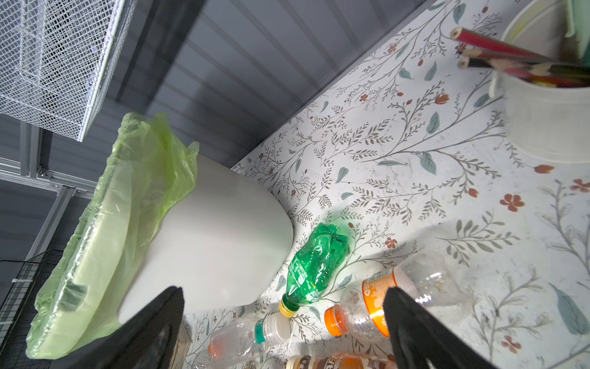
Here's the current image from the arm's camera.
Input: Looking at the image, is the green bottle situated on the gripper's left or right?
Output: right
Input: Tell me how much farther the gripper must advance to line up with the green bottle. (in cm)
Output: 16.3 cm
